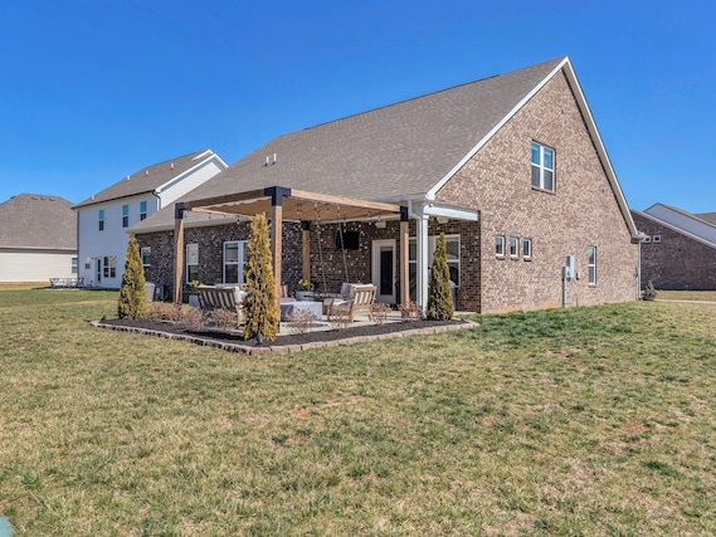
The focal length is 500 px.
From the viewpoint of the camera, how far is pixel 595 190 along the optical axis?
19770 millimetres

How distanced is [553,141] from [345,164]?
7144 millimetres

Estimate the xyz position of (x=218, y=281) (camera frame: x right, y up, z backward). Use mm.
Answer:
(-5471, -491, -19291)

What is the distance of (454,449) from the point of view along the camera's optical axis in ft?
13.0

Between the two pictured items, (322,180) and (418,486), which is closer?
(418,486)

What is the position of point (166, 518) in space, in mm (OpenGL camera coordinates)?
(-1082, -1415, -2777)

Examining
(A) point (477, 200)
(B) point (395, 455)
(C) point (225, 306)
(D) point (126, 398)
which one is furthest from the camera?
(A) point (477, 200)

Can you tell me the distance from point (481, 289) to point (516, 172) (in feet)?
14.1

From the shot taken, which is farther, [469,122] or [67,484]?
[469,122]

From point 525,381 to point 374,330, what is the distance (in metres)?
4.01

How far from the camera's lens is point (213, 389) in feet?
18.3

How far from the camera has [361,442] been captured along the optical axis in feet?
13.3

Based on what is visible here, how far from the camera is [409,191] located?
12599 millimetres

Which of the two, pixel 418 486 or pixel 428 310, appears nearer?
pixel 418 486

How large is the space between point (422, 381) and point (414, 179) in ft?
26.5

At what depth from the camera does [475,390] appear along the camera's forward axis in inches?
226

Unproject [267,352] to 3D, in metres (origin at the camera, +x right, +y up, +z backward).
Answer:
(-1.38, -1.29, -7.55)

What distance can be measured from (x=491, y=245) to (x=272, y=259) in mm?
7525

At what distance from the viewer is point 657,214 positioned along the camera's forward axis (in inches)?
1730

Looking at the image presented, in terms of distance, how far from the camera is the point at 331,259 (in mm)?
16167

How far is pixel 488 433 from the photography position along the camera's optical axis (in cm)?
436

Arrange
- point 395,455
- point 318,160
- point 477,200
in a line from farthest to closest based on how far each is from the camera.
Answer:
point 318,160, point 477,200, point 395,455

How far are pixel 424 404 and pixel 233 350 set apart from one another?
3704 mm
